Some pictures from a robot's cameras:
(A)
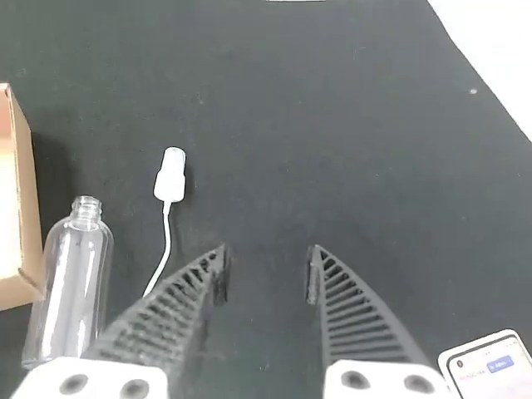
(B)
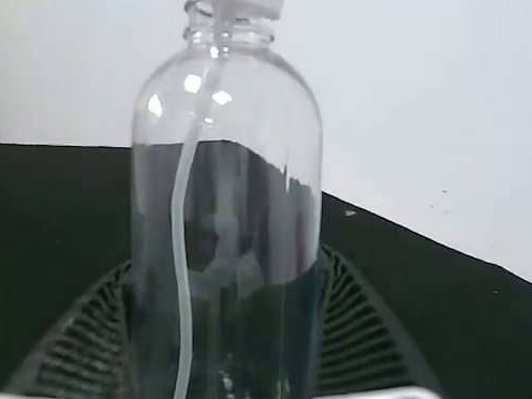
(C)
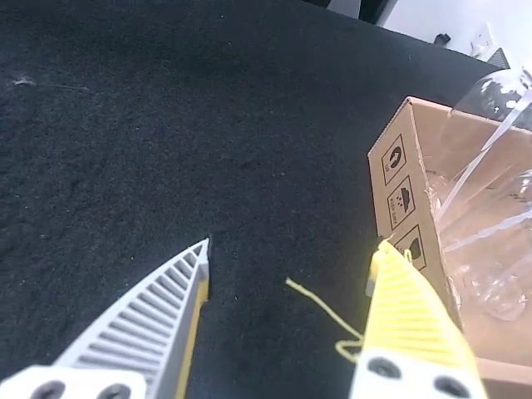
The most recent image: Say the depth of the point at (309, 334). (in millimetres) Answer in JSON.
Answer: {"answer_mm": 184}
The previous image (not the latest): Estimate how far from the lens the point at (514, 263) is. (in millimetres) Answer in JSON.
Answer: {"answer_mm": 343}
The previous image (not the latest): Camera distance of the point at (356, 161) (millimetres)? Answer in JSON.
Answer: {"answer_mm": 425}
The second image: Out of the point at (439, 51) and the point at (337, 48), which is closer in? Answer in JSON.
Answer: {"answer": "point at (439, 51)"}
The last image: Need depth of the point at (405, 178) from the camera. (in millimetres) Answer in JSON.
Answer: {"answer_mm": 208}
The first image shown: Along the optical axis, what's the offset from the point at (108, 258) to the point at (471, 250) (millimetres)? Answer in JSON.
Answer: {"answer_mm": 62}
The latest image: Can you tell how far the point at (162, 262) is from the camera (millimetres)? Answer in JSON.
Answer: {"answer_mm": 189}
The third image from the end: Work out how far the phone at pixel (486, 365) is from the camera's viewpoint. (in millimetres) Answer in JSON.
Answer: {"answer_mm": 266}
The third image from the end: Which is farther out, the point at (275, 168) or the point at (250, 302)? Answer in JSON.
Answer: {"answer": "point at (275, 168)"}
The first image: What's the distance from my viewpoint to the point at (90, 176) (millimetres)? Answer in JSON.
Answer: {"answer_mm": 303}
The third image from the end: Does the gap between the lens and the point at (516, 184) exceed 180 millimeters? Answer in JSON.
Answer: {"answer": true}
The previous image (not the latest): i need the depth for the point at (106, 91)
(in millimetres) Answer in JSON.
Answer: {"answer_mm": 758}
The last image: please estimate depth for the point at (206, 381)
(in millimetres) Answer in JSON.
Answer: {"answer_mm": 162}
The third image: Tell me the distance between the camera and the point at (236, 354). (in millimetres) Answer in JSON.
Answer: {"answer_mm": 171}
